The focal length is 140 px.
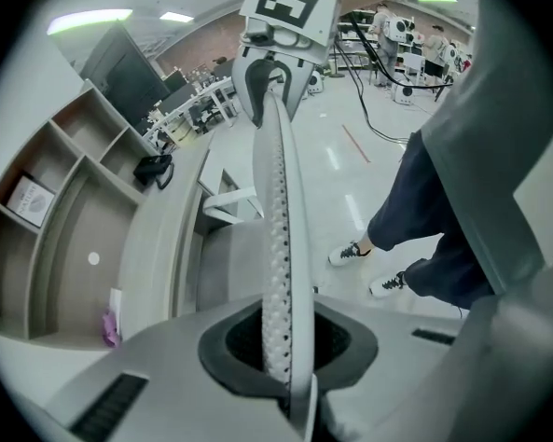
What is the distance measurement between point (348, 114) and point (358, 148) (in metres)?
0.817

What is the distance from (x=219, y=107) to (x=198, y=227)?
2.314 meters

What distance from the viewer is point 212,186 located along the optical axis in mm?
584

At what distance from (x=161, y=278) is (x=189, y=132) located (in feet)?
10.996

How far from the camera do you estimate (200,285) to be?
683 millimetres

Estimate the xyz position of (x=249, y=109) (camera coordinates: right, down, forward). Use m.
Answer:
(-0.038, -0.155, 0.166)

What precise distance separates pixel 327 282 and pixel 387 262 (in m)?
0.418

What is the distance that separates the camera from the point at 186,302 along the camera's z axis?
0.663m

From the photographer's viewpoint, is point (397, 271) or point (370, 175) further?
point (370, 175)

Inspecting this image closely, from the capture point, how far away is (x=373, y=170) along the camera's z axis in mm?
1051

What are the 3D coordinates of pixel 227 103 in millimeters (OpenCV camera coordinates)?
(-990, -2326, 2262)

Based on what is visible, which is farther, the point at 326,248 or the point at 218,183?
the point at 326,248

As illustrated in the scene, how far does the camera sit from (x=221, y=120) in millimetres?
2604

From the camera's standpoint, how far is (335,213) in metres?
0.988

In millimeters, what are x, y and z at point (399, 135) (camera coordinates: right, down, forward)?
(1387, -990, 1141)

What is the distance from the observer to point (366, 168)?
1.077 metres

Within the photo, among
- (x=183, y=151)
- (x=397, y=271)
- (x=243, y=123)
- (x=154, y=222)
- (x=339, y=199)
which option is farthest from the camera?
(x=243, y=123)

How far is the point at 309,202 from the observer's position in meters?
1.089

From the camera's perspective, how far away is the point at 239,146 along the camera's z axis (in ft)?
5.966

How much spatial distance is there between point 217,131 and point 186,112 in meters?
0.893

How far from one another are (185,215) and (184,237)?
0.074m

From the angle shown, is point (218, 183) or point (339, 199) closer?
point (218, 183)

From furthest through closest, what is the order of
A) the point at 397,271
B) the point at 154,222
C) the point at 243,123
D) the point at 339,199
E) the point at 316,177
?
the point at 243,123 → the point at 316,177 → the point at 339,199 → the point at 397,271 → the point at 154,222
